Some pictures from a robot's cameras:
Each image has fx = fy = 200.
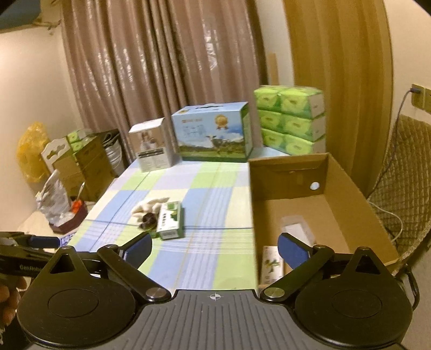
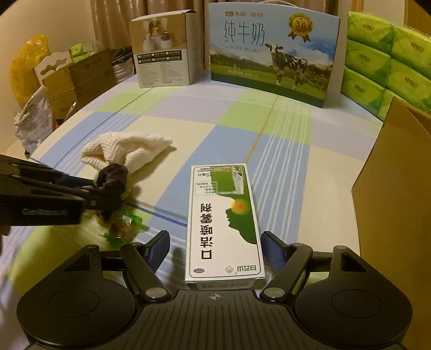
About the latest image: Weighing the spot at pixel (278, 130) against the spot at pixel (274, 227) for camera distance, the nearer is the spot at pixel (274, 227).
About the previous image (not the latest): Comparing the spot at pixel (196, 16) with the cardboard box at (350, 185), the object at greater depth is the spot at pixel (196, 16).
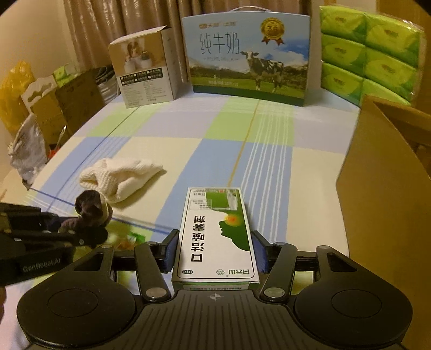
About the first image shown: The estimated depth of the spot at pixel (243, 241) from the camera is 17.4 in.
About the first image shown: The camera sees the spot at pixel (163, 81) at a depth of 55.7 in.
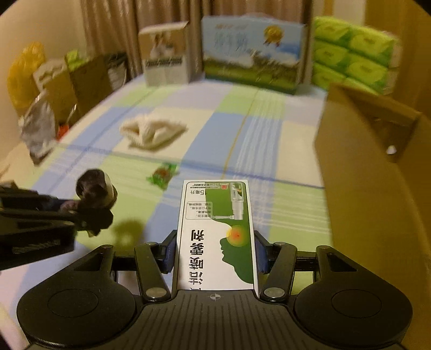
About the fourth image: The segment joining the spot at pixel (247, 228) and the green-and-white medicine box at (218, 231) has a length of 0.8 in.
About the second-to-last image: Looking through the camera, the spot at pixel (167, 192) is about 10.0 in away.
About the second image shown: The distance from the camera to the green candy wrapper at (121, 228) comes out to 6.9 in.
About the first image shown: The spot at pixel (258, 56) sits 49.1 in from the camera.
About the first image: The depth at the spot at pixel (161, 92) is 57.3 in.
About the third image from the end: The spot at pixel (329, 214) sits 7.4 in from the camera.
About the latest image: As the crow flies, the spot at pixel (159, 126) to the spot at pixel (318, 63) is 20.6 in.
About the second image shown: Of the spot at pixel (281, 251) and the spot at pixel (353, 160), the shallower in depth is the spot at pixel (281, 251).
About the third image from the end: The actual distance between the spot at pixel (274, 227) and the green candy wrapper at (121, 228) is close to 5.7 in.
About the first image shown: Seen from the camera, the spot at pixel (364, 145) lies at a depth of 28.8 in.
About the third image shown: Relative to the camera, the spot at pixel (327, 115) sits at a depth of 13.7 in.
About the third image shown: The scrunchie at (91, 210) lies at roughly 6.7 in from the camera.
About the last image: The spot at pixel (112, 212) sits 9.7 in from the camera.
